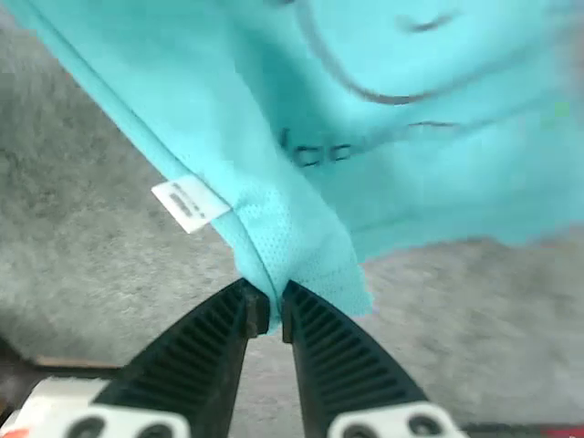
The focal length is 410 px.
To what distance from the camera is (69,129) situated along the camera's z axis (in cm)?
19.1

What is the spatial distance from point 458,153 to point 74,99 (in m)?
0.174

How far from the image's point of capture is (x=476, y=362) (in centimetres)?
25.4

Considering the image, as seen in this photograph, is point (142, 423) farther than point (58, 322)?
No

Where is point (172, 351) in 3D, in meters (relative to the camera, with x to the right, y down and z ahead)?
(-0.029, 0.030, 0.092)

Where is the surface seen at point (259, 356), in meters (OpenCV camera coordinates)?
(-0.026, 0.084, 0.253)

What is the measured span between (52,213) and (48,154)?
3.2 cm

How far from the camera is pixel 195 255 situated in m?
0.222

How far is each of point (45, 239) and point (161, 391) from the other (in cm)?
17.5

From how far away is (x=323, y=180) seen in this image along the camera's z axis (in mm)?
189

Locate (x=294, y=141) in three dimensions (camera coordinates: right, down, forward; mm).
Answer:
(-3, -35, 186)

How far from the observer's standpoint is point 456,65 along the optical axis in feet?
0.573

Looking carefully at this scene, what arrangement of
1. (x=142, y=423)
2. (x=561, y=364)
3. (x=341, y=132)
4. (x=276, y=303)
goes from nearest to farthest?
(x=142, y=423) → (x=276, y=303) → (x=341, y=132) → (x=561, y=364)

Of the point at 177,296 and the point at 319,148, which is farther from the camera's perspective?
the point at 177,296

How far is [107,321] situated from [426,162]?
7.82 inches

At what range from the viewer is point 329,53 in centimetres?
16.8

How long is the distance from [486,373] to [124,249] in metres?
0.228

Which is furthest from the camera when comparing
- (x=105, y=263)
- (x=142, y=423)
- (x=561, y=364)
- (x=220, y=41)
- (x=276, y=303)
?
(x=561, y=364)

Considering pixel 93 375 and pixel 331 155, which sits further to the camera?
pixel 93 375

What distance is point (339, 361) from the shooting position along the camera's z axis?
0.094m

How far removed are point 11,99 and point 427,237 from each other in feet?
0.666

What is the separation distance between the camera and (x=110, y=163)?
0.651ft

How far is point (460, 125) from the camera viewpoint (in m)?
0.180
